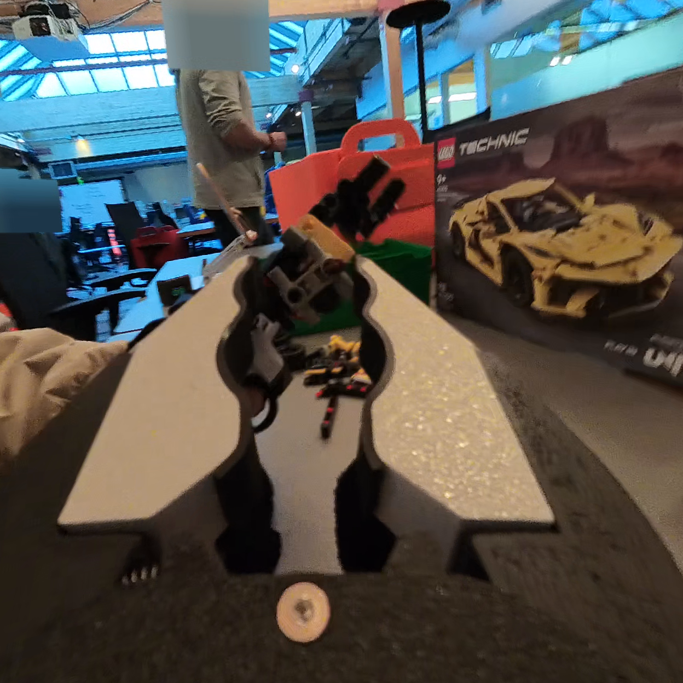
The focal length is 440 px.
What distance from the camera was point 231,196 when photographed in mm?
1863

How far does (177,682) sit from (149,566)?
21 millimetres

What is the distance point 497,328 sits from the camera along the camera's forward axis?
0.59 metres

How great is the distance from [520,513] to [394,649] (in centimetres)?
2.8

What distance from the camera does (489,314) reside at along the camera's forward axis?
60.5 cm

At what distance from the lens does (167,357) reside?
0.09m

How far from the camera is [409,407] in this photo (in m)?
0.08

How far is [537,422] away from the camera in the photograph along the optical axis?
0.269 ft

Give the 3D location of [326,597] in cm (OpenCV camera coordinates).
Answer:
(-0.2, 2.9, 5.4)

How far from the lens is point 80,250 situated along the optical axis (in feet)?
15.26

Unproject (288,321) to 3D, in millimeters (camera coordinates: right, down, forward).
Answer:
(-24, -10, 191)

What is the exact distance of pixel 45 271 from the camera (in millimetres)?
1407

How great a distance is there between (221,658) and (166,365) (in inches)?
2.17

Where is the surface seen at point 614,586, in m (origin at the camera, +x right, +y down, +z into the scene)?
(0.034, 0.030, 0.061)

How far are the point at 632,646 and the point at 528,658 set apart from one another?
1.4 centimetres

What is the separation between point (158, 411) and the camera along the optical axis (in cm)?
7.9
